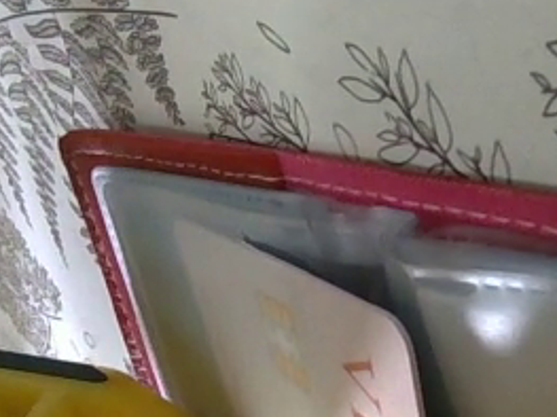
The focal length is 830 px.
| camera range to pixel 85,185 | 14.4 centimeters |
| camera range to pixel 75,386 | 14.0 centimeters |
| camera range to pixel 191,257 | 11.7 centimeters |
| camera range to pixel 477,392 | 7.8 centimeters |
